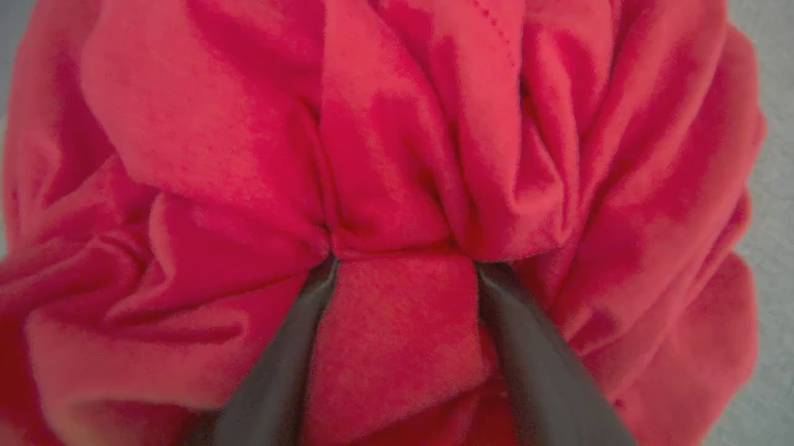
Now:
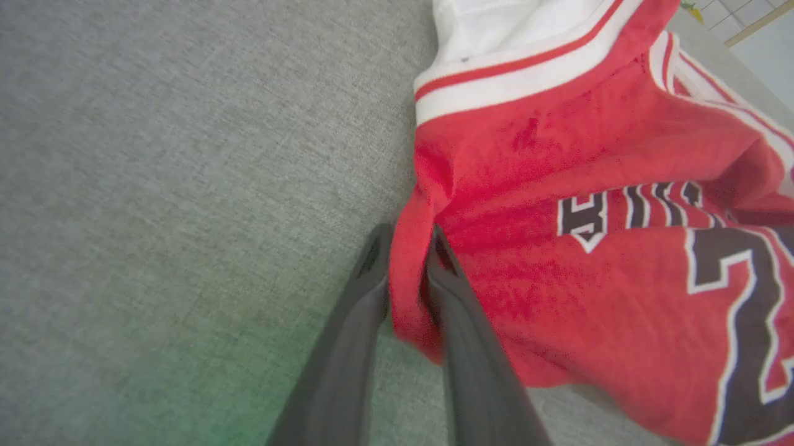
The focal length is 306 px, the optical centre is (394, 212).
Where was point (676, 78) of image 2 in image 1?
out of view
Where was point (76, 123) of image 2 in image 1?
out of view
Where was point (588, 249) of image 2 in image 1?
out of view
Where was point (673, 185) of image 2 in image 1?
out of view
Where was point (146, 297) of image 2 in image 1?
out of view
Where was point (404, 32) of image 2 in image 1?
out of view
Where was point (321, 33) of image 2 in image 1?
out of view
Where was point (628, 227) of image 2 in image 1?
out of view
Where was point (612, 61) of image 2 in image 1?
out of view
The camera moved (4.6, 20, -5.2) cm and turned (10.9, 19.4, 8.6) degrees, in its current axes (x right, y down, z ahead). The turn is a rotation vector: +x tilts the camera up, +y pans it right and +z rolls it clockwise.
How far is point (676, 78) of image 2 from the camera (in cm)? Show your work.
In image 1: out of view, so can't triangulate
Depth by eye: about 17.9 cm
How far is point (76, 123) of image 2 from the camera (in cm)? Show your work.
In image 1: out of view, so can't triangulate
Depth by eye: about 9.1 cm
